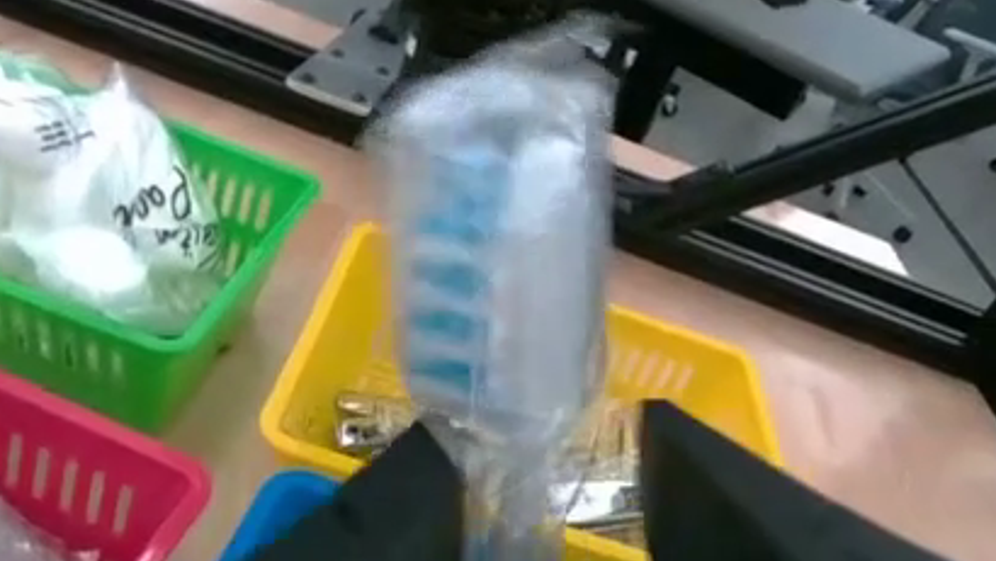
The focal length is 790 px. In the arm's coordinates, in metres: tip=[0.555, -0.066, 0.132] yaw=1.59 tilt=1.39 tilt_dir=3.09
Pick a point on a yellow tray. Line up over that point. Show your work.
Yellow tray: at (671, 365)
Spot straight below the gripper: below the image
Gap right in the image ≈ 0.089 m
Gap up in the image ≈ 0.146 m
Image right, in the arm's axes = (cos(yaw), sin(yaw)) = (cos(1.59), sin(1.59)) = (-0.019, 1.000)
Image up, in the arm's axes = (-sin(yaw), cos(yaw)) = (-1.000, -0.019)
Move = gap right · image right + gap up · image up = 0.089 · (-0.019, 1.000) + 0.146 · (-1.000, -0.019) = (-0.148, 0.086) m
Target = tip + move = (0.555, -0.066) + (-0.148, 0.086) = (0.407, 0.020) m
Distance to move = √((-0.148)² + 0.086²) = 0.171 m
Already lined up (within 0.02 m)? 0.171 ≥ 0.02, so no
